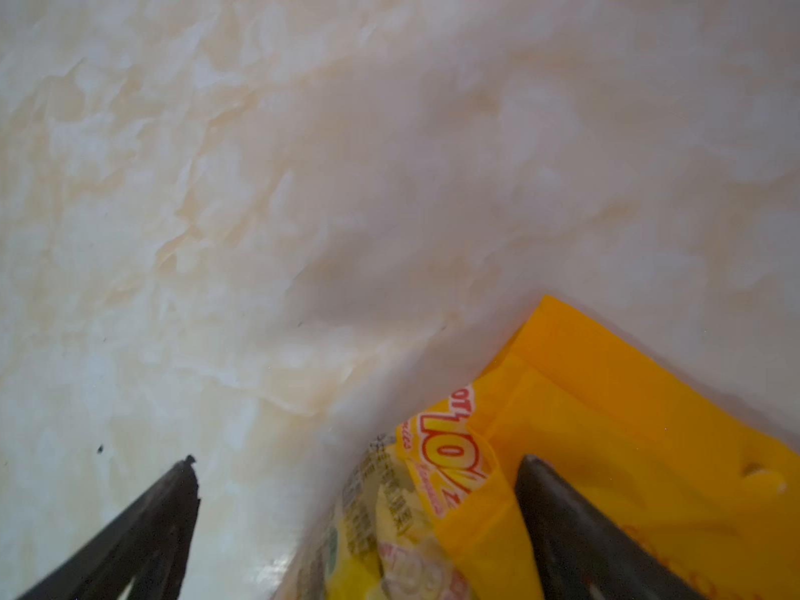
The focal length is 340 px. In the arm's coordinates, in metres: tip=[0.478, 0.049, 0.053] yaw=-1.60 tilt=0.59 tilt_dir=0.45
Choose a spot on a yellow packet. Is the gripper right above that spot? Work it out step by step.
Yellow packet: pixel (733, 511)
Going straight down, the gripper lands at: (380, 426)
Gap right in the picture ≈ 0.104 m
Gap up in the picture ≈ -0.010 m
Picture right, in the arm's axes = (cos(yaw), sin(yaw)) = (cos(-1.60), sin(-1.60)) = (-0.029, -1.000)
Picture up, in the arm's axes = (-sin(yaw), cos(yaw)) = (1.000, -0.029)
Move = gap right · picture right + gap up · picture up = 0.104 · (-0.029, -1.000) + (-0.010) · (1.000, -0.029) = (-0.013, -0.104) m
New position = tip + move = (0.478, 0.049) + (-0.013, -0.104) = (0.465, -0.055) m
Distance to move = √((-0.013)² + (-0.104)²) = 0.105 m
Lined up (within 0.02 m)? 0.105 ≥ 0.02, so no
